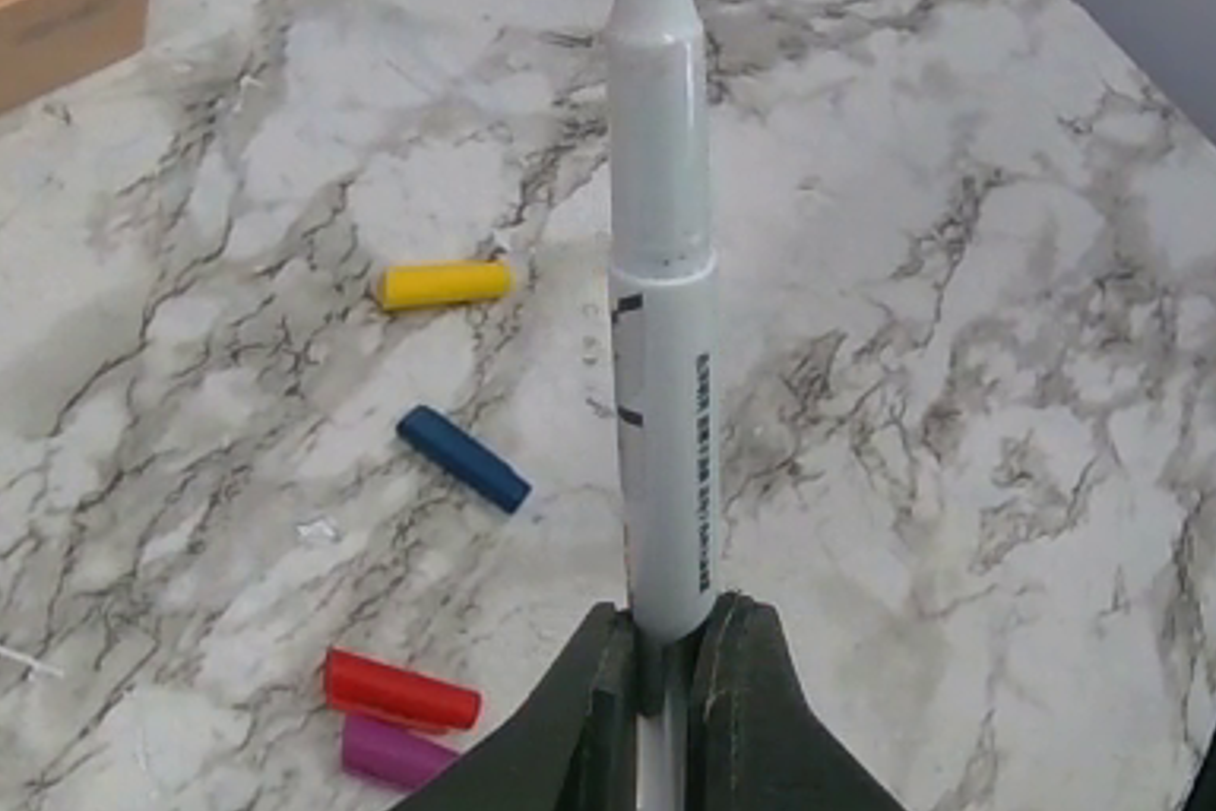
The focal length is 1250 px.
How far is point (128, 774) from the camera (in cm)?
29.2
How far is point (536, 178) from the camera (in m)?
0.424
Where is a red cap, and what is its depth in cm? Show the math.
Location: (362, 685)
Edge pixels: (324, 676), (472, 721)
Apparent size = √((472 − 324)² + (721 − 676)²) = 155 px
True size ≈ 4.0 cm
Distance = focal length × true size ÷ apparent size = 1250 × 4.0 ÷ 155 = 32.3 cm
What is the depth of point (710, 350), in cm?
11.5
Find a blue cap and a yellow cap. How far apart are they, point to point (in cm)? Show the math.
Blue cap: at (467, 460), depth ≈ 35.9 cm
Yellow cap: at (425, 286), depth ≈ 37.4 cm
Difference in the image plane ≈ 5.5 cm
Depth difference = 37.4 − 35.9 = 1.5 cm
Total distance = √(difference in the image plane² + depth difference²) = √(5.5² + 1.5²) = 5.7 cm
